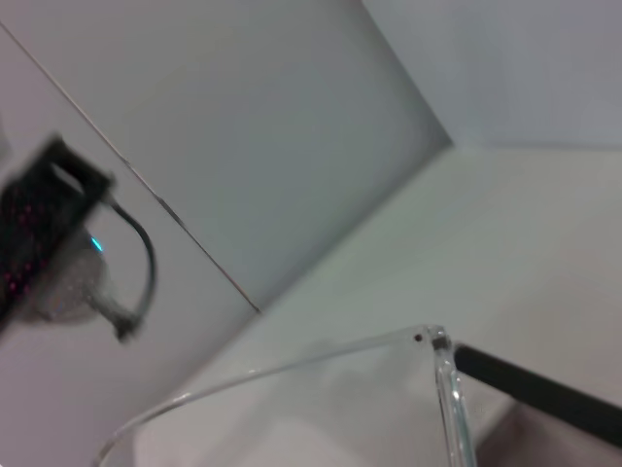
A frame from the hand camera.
(1) Quick one: depth of the surface at column 362, row 66 (cm)? Round it.
Solution: 75
(2) Looking at this photo, what's the depth of the surface at column 120, row 371 (cm)? Round it.
Solution: 74
(3) What's the distance from my viewpoint to the surface at column 546, row 188 (cm)? Round it.
Solution: 62
(4) In this picture, how far from the camera is the surface at column 139, row 153 (cm)? Round it.
Solution: 69
(5) Roughly how far is the surface at column 139, row 153 from the surface at column 165, row 203 in the actual scene (cm)? Round it.
Solution: 7
(6) What is the direct line distance between the surface at column 155, row 56 and the surface at column 362, row 66 (cm)? Round it.
Solution: 25
